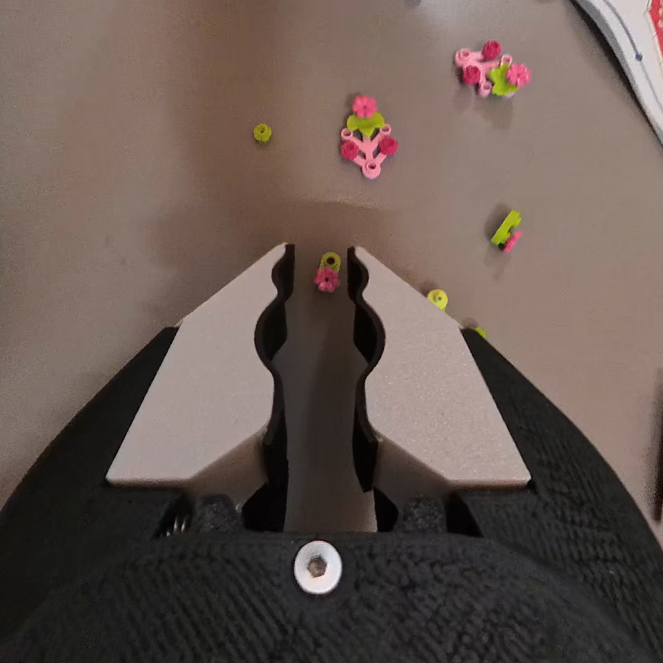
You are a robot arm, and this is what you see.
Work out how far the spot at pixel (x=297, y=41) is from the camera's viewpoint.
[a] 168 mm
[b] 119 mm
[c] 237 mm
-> [a] 168 mm
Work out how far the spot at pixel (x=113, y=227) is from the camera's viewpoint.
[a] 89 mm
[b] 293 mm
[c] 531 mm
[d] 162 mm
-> [d] 162 mm
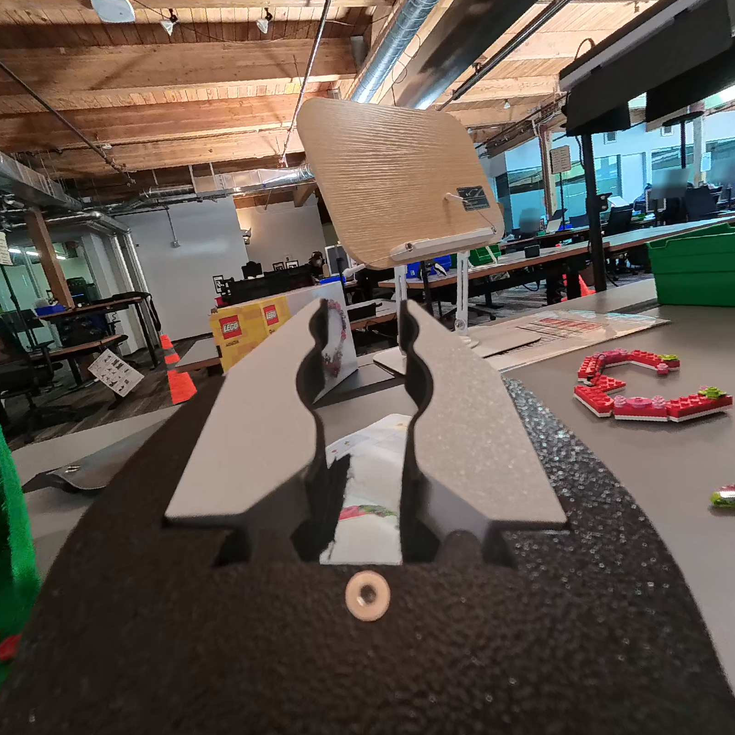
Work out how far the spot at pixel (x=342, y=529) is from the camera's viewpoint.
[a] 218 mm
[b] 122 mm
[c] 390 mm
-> [a] 218 mm
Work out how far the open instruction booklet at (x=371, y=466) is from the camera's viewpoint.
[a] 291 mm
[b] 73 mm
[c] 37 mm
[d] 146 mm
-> [a] 291 mm
